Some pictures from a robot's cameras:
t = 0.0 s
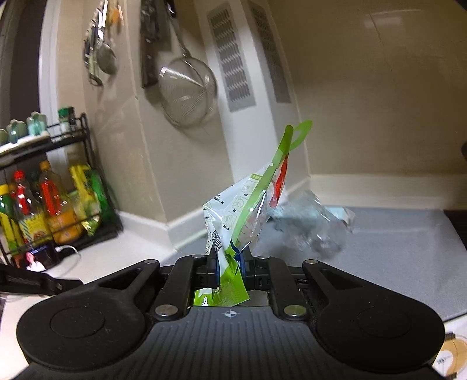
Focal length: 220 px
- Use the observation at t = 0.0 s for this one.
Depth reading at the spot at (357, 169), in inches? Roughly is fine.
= 20
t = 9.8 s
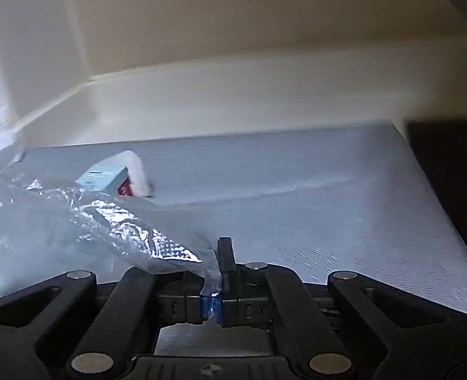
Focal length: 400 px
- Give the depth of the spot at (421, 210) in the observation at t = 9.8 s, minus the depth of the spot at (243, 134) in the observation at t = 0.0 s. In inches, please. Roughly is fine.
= -12
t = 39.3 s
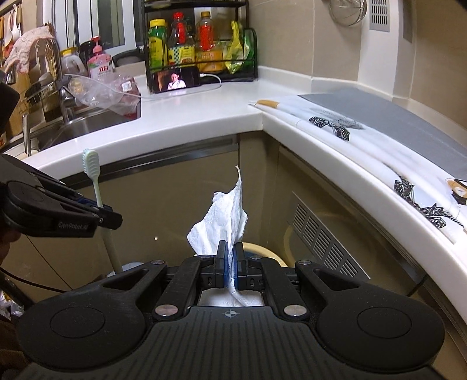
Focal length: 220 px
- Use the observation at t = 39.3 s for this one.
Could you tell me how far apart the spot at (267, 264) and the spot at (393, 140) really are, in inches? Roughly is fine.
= 15
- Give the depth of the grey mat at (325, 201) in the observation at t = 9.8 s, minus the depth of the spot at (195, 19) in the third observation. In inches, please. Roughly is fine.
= -15
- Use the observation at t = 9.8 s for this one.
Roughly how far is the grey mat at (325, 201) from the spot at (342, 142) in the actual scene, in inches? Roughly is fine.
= 3
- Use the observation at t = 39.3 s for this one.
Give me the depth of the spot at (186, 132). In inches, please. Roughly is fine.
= 15
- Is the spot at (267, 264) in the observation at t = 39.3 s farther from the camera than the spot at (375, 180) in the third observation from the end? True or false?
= false
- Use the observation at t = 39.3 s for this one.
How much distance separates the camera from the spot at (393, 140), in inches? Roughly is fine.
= 12
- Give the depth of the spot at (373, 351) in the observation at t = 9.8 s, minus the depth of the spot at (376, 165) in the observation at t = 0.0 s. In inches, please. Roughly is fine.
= -16
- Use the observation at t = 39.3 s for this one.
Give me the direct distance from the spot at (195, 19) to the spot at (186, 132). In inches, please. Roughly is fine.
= 25
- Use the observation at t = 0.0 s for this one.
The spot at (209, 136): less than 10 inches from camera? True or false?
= false
